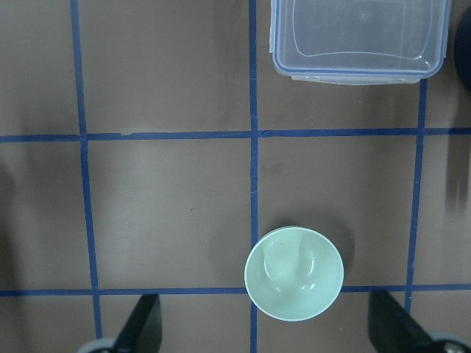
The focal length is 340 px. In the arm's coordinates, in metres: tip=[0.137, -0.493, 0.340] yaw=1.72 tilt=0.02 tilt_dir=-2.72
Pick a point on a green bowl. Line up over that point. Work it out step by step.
Green bowl: at (294, 274)
Spot straight below the gripper: (247, 194)
Gap right in the image ≈ 0.069 m
Gap up in the image ≈ -0.124 m
Image right, in the arm's axes = (cos(yaw), sin(yaw)) = (cos(1.72), sin(1.72)) = (-0.149, 0.989)
Image up, in the arm's axes = (-sin(yaw), cos(yaw)) = (-0.989, -0.149)
Move = gap right * image right + gap up * image up = 0.069 * (-0.149, 0.989) + (-0.124) * (-0.989, -0.149) = (0.112, 0.087) m
Target = tip + move = (0.137, -0.493) + (0.112, 0.087) = (0.249, -0.406) m
Distance to move = sqrt(0.112^2 + 0.087^2) = 0.142 m
Lined up to begin with (within 0.02 m)? 0.142 >= 0.02, so no
